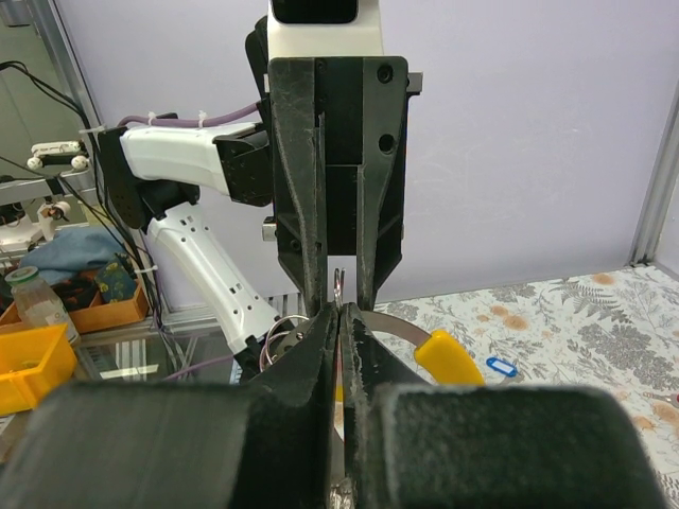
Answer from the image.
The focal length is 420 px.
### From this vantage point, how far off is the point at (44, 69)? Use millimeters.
Roughly 621 mm from the viewpoint.

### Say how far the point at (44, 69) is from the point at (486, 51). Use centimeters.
Approximately 69.2 cm.

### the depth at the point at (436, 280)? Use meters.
0.882 m, roughly.

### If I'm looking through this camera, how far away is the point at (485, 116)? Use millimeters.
I'd say 726 mm.

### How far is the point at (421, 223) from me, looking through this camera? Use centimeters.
It's roughly 81.4 cm from the lens.

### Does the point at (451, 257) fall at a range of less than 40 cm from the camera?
No.

